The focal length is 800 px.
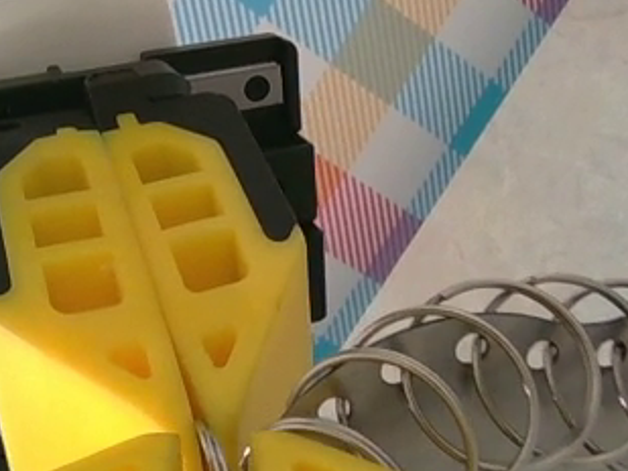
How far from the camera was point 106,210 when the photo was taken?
12.2cm

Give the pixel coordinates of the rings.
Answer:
[535,333]

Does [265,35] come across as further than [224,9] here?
No

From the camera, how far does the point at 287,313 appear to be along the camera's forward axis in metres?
0.116

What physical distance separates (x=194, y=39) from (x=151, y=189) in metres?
0.696

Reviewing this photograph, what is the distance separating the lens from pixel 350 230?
91.4cm

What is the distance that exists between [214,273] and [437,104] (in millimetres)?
813

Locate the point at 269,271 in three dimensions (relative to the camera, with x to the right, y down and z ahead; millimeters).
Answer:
(-7, 5, 117)

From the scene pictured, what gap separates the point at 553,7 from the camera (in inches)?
36.29

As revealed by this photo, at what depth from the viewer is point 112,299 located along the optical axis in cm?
11.5

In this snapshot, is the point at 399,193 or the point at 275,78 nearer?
the point at 275,78

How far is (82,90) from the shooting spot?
151mm

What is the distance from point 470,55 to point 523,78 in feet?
0.259

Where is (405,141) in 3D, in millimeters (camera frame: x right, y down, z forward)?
(99, -106, 905)

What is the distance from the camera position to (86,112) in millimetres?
148

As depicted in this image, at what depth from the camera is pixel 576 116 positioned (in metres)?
0.751

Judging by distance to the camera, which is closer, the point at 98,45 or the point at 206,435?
the point at 206,435
